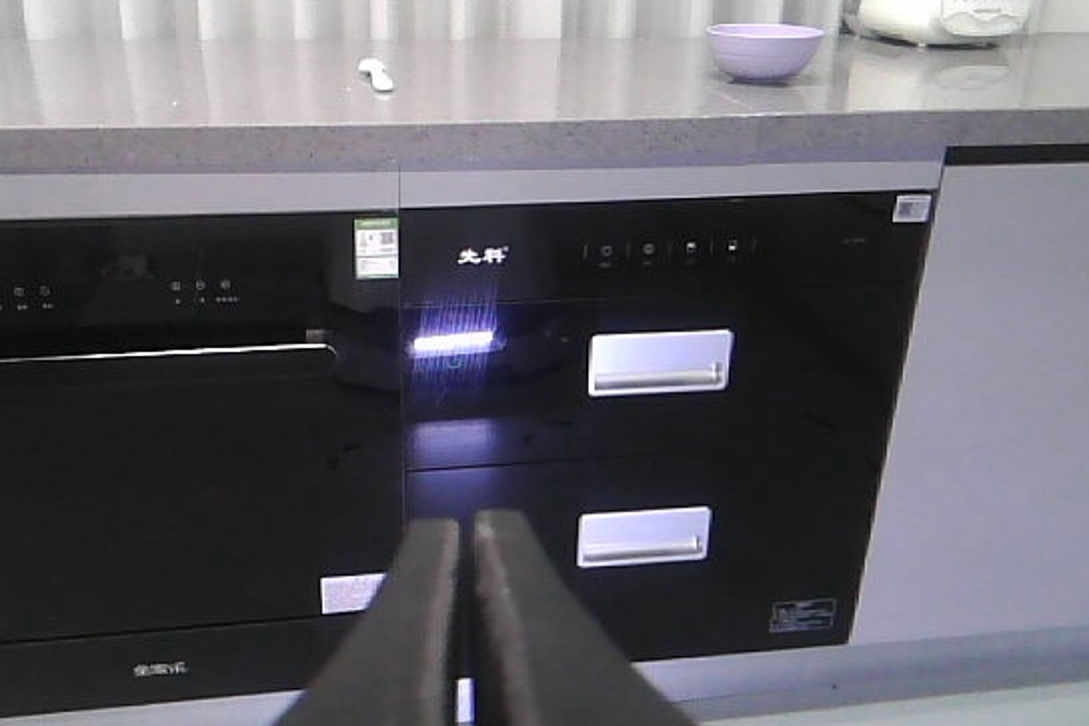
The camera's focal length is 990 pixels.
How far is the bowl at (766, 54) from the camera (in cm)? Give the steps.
Physical span ≈ 11.4 cm
Opposite edges: (711, 54), (813, 54)
Span in pixels = 813 − 711 = 102 px
Distance from the camera = focal length × physical span ÷ span in pixels = 990 × 11.4 ÷ 102 = 110.6 cm
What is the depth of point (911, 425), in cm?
121.3
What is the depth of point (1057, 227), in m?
1.124
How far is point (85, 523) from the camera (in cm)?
109.4
